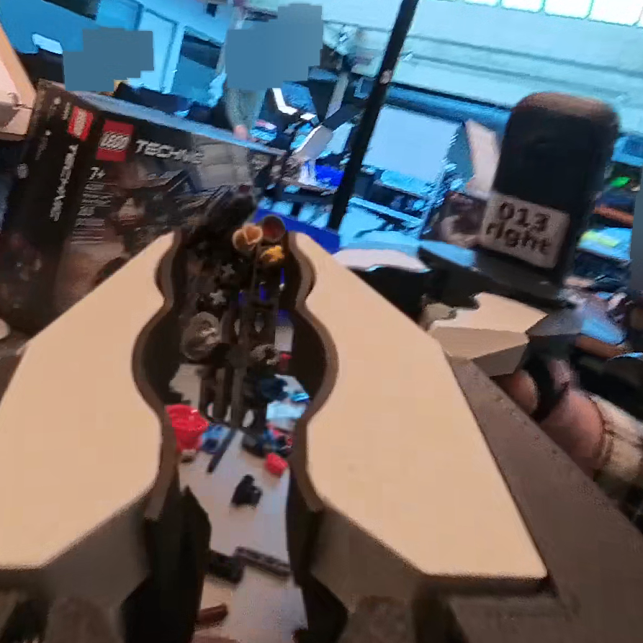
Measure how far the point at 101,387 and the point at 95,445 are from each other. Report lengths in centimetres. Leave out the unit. 1.2
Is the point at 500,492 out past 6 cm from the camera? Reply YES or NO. YES.
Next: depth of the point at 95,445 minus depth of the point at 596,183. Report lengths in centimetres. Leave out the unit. -20.5
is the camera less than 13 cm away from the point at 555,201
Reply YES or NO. NO.
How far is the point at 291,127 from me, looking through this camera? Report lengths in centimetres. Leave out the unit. 343.9
